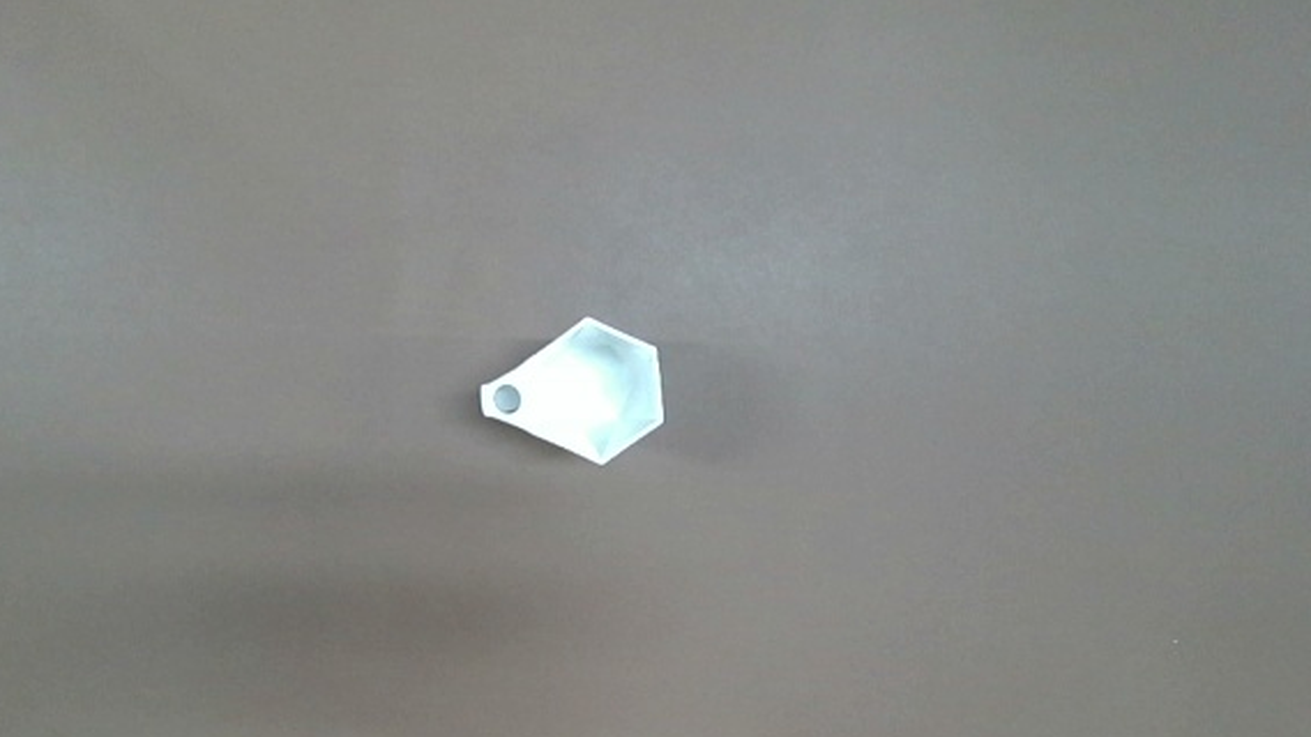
Question: Wider than 4 cm? I mean the cup at (x=590, y=390).
Answer: Yes

Question: What is the distance between the camera and the cup at (x=590, y=390)?
Answer: 60.5 cm

